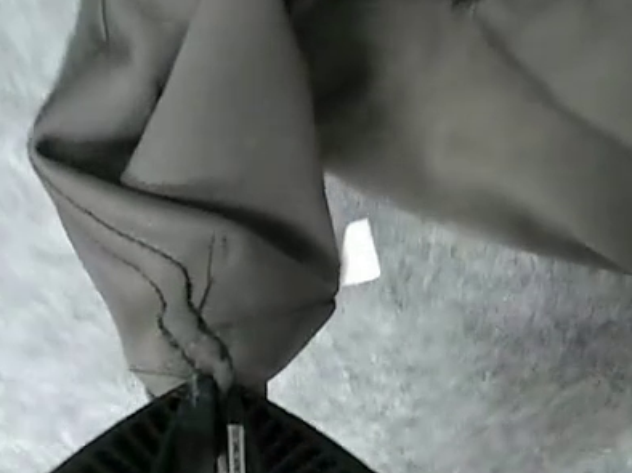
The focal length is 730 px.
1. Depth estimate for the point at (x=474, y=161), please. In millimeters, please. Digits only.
186
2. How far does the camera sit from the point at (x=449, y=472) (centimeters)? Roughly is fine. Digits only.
25
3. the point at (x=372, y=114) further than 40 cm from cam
no
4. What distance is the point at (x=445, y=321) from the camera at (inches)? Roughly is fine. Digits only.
9
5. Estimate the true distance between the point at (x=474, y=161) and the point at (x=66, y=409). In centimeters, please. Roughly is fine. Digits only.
14
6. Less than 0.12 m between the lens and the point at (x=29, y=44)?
no
